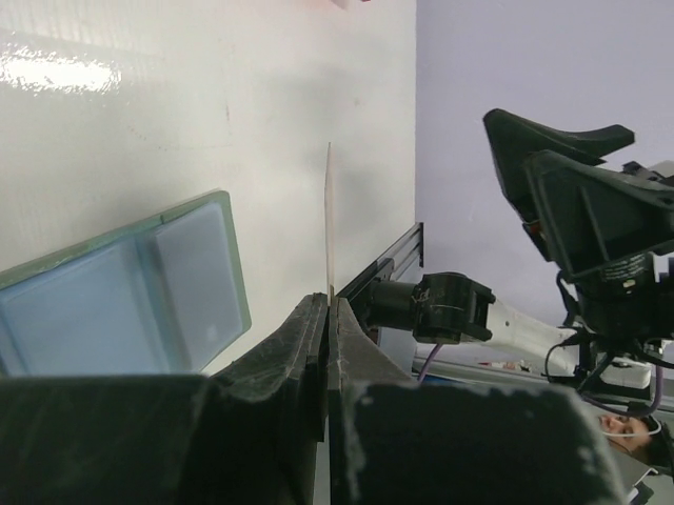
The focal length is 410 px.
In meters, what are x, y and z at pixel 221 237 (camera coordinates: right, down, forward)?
(-0.077, -0.012, 0.266)

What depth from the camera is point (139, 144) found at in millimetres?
208

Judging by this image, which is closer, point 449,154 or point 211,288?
point 211,288

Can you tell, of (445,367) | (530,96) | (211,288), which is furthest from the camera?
(445,367)

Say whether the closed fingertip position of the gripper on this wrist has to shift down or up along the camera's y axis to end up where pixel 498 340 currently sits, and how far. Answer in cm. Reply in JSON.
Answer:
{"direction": "down", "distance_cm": 8.5}

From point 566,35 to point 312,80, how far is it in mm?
489

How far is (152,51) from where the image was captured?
211 millimetres

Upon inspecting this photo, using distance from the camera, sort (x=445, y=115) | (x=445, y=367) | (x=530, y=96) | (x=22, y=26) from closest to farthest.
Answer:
(x=22, y=26), (x=530, y=96), (x=445, y=115), (x=445, y=367)

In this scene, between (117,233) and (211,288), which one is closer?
(117,233)

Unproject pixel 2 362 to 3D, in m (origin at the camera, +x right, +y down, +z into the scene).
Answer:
(-0.129, 0.040, 0.155)

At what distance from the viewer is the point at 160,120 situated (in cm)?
22.0

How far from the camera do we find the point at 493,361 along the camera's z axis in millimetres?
847

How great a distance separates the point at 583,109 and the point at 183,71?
0.646 meters

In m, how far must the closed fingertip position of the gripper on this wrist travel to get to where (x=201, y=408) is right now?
0.116

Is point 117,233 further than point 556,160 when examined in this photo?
No

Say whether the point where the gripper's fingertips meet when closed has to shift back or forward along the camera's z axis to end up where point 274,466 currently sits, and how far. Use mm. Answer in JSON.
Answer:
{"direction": "back", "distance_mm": 90}

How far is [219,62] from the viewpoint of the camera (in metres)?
0.257

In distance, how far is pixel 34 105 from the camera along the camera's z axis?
0.532 ft

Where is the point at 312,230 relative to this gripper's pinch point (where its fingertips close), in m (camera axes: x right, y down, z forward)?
(-0.023, -0.041, 0.244)

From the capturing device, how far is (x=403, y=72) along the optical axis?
0.626 m

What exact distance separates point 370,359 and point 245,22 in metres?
0.272

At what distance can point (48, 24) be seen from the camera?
0.542ft

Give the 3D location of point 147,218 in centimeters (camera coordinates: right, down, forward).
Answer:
(-10.2, -2.0, 21.7)

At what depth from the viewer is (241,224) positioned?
292 mm

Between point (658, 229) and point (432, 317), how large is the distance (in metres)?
0.268

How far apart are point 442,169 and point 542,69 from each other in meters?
0.222

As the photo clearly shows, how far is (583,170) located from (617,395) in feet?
0.944
